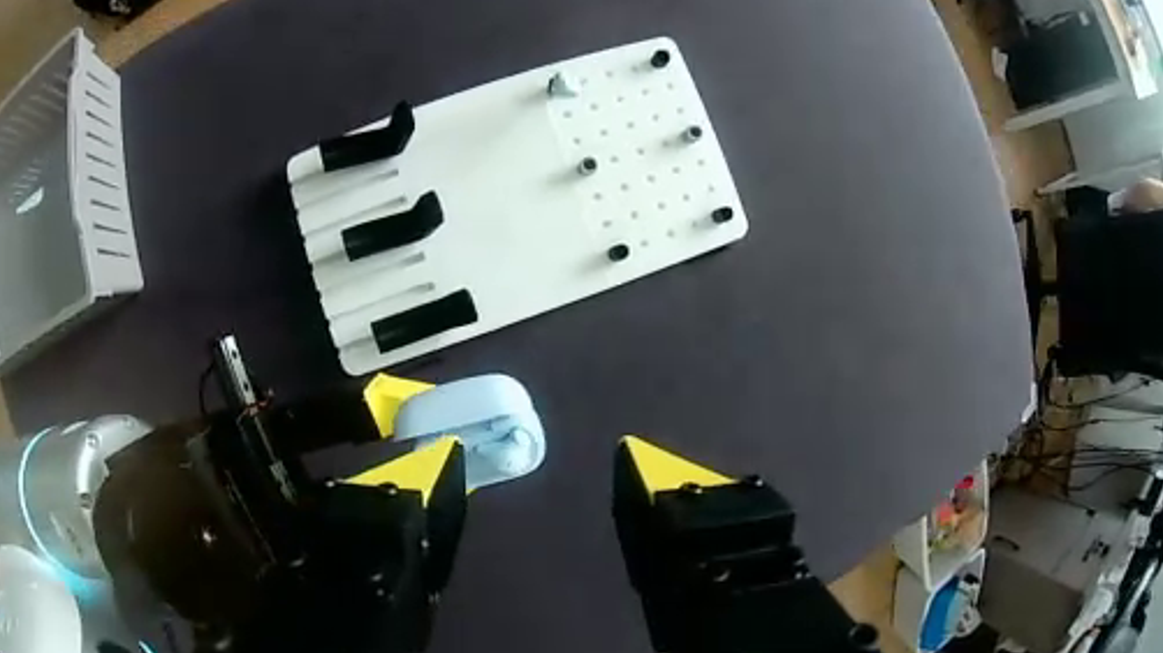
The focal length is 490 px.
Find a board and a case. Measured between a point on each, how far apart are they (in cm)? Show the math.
Board: pixel (540, 181), depth ≈ 32.1 cm
Case: pixel (480, 427), depth ≈ 16.1 cm
Difference across the image ≈ 11.3 cm
Depth difference = 32.1 - 16.1 = 16.0 cm
Total distance = √(difference across the image² + depth difference²) = √(11.3² + 16.0²) = 19.6 cm
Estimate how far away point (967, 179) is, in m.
0.367
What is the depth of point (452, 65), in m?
0.327
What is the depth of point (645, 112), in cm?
32.9
